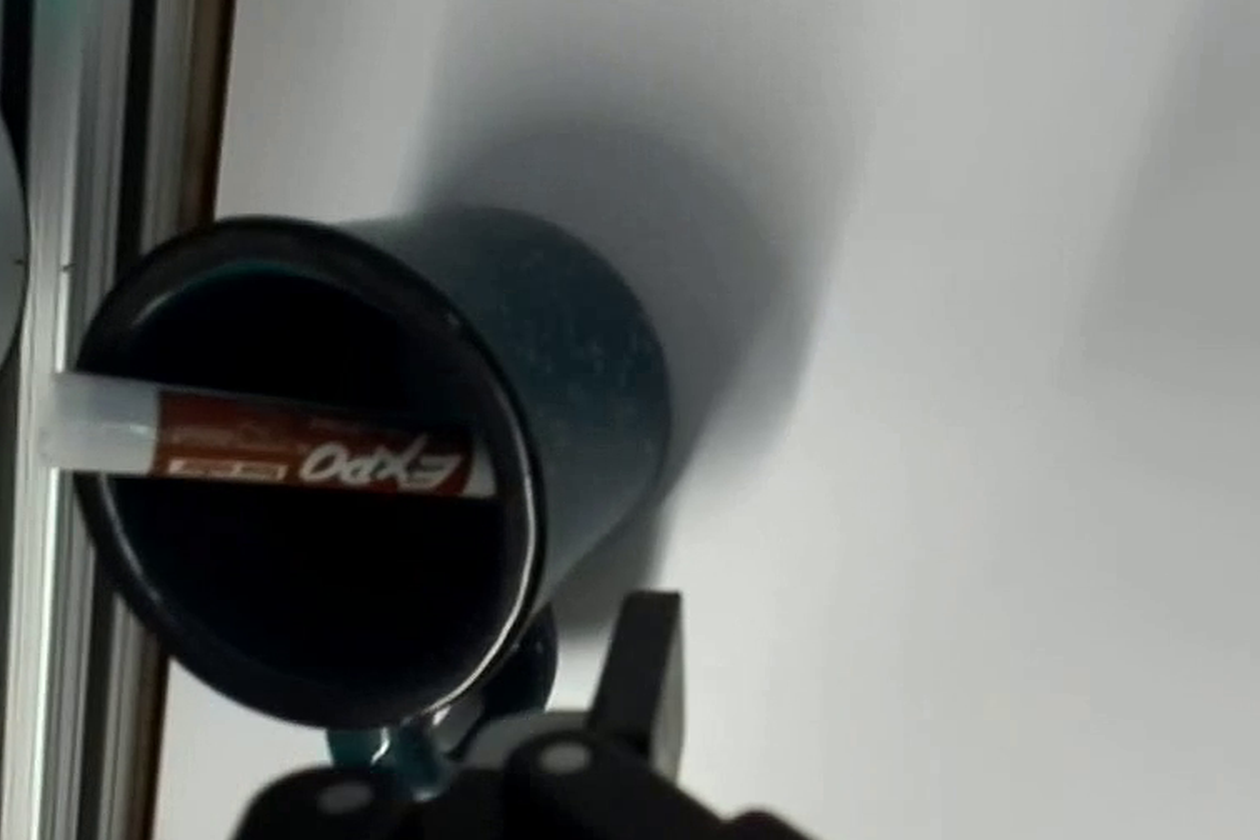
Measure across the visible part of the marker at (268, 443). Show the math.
Actual size ≈ 1.7 cm
Opposite edges: (264, 483), (274, 399)
Size in the image = √((274 − 264)² + (483 − 399)²) = 85 px
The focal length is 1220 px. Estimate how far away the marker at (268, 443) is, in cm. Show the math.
Distance from the camera = focal length × actual size / size in the image = 1220 × 1.7 / 85 = 24.4 cm
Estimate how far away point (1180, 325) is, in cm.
27.8
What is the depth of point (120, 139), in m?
0.30
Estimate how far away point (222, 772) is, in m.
0.38
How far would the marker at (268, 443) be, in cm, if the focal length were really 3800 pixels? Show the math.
Distance from the camera = focal length × actual size / size in the image = 3800 × 1.7 / 85 = 76.0 cm
